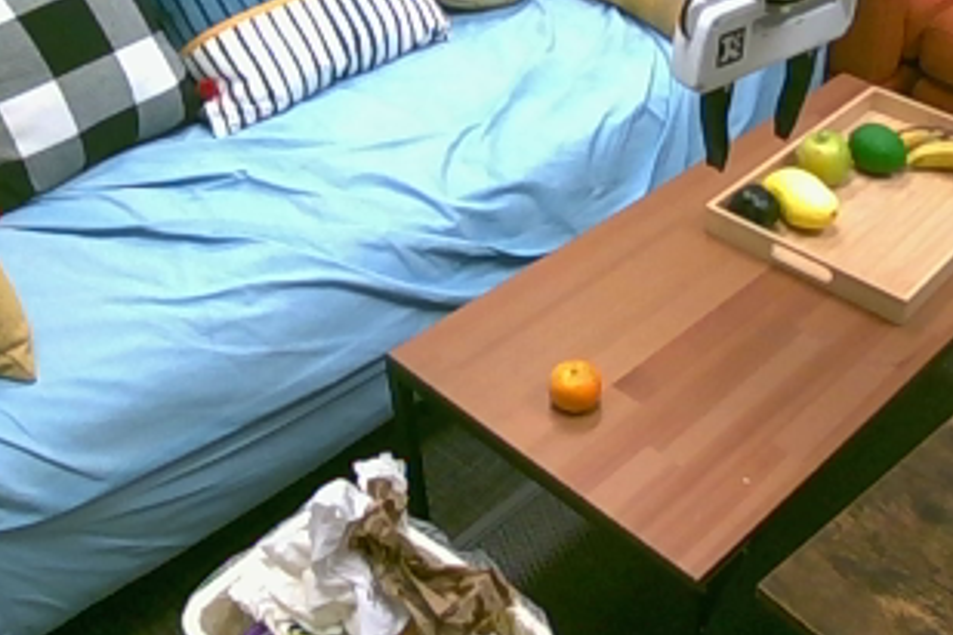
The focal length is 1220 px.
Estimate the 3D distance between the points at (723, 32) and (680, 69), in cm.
4.8
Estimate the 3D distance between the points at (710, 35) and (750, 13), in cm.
4.7
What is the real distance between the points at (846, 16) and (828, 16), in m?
0.027
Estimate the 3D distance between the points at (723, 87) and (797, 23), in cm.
9.0
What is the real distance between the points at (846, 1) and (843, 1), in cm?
0.3
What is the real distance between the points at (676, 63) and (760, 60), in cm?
8.2
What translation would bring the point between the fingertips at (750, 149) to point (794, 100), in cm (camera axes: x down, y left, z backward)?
-4.5, -3.9, 0.9
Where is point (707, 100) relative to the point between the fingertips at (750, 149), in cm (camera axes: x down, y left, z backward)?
-4.0, 4.5, 6.9
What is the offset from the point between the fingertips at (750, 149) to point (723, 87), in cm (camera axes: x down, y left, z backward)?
-4.9, 3.3, 8.9
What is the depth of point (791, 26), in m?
1.069
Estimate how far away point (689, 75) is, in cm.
101.9
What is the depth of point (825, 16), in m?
1.096
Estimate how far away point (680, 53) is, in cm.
102.0
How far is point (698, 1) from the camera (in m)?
0.994
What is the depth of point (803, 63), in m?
1.119
